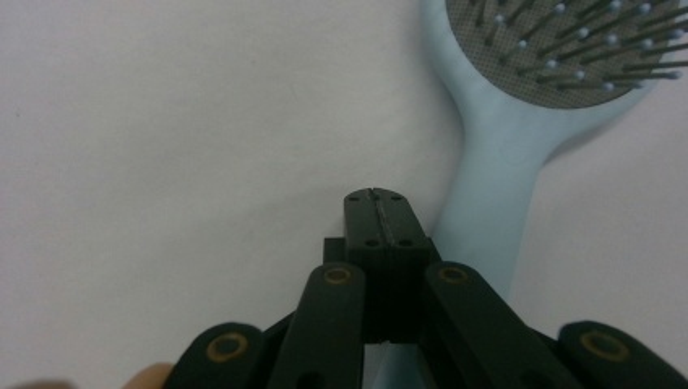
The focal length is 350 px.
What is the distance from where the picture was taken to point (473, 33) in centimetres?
8.5

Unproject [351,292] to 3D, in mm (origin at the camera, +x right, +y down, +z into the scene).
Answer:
(1, 18, 65)

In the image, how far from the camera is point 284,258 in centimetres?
11.9

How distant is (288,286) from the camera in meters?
0.119

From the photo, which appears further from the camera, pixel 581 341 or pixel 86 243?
pixel 86 243

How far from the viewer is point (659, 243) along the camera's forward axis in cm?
11.3

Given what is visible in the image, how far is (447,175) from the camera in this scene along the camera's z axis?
4.69 inches

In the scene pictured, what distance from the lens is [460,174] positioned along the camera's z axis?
93 mm

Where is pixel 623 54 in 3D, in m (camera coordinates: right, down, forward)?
(0.067, -0.034, 0.083)

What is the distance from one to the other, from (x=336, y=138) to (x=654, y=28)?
0.087 metres

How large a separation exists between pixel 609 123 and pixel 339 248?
102 millimetres

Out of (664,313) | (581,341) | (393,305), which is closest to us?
(581,341)

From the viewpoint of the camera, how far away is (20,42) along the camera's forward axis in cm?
13.0

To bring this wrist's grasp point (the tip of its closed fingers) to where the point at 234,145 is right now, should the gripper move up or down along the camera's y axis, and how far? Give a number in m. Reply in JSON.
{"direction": "up", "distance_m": 0.025}

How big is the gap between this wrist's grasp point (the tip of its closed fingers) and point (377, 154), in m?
0.022

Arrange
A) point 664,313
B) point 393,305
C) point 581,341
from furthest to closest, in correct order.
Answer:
point 664,313, point 393,305, point 581,341

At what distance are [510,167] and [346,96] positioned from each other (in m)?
0.059

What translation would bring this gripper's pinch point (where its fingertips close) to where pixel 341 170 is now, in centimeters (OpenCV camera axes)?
(-1.1, -1.6, 0.7)

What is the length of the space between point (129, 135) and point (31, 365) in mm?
86

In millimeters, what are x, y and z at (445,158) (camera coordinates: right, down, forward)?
(34, -12, 119)

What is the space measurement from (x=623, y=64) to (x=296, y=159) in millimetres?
93

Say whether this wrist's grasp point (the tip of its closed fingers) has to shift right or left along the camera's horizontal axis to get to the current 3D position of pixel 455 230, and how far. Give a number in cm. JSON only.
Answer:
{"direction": "right", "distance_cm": 2.0}

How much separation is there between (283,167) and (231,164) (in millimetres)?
18

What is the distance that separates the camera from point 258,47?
0.409ft

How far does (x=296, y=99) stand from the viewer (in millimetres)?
123

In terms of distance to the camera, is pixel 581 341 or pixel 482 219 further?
pixel 482 219
